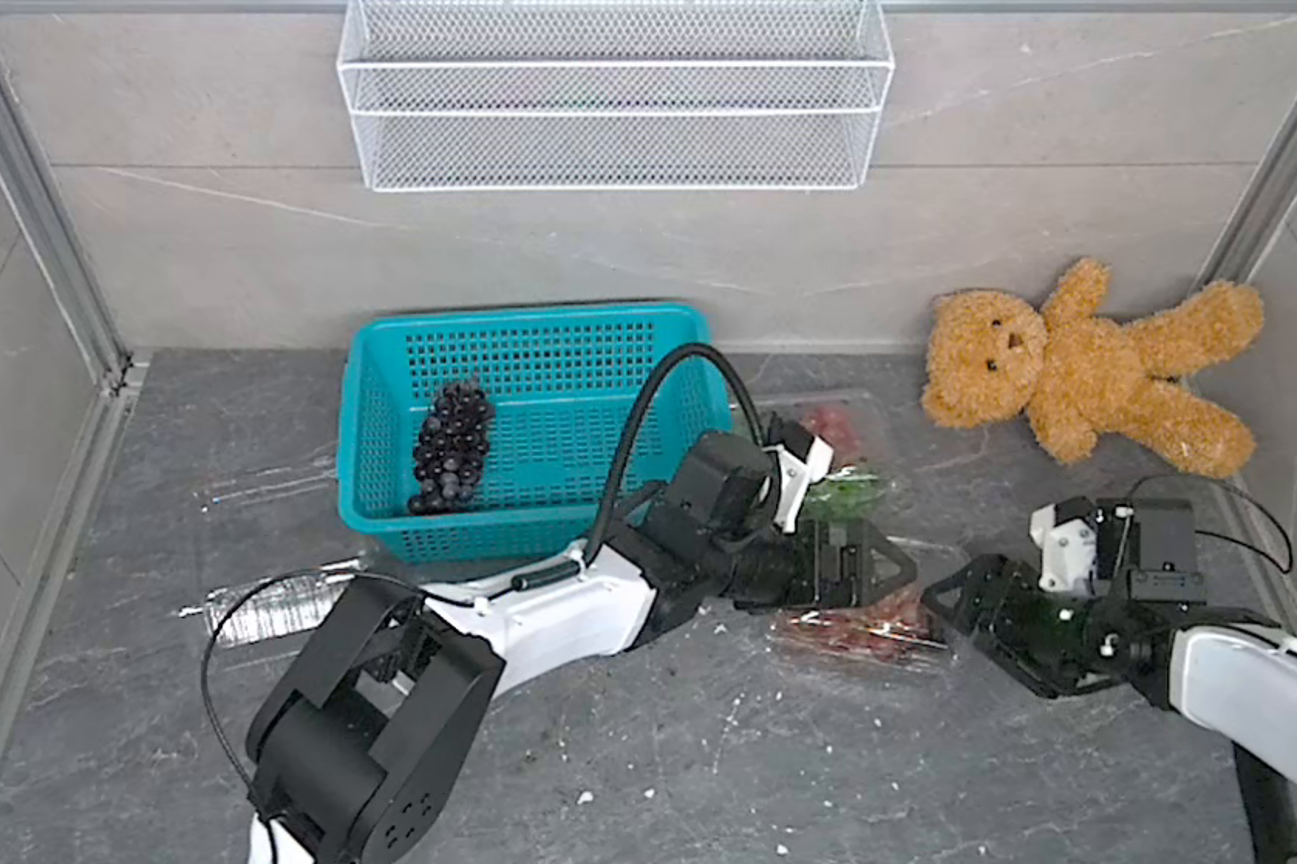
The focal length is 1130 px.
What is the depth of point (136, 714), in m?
0.967
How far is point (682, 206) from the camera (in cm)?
112.6
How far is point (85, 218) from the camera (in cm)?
113.0
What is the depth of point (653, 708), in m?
0.970
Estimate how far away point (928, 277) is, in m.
1.196
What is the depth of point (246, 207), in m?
1.119
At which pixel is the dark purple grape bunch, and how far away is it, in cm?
(449, 449), 110.7 cm
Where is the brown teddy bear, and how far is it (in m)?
(1067, 362), 1.127 m
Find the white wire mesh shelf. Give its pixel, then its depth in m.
(442, 102), 0.900 m
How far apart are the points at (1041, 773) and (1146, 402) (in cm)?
39.2
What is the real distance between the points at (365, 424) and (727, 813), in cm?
47.9
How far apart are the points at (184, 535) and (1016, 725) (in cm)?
77.0
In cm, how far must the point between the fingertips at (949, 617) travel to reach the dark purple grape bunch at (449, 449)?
49.1
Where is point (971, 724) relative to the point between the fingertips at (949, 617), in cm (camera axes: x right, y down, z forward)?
2.3, 9.3, 1.5
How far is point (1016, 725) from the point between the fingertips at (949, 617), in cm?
11.3
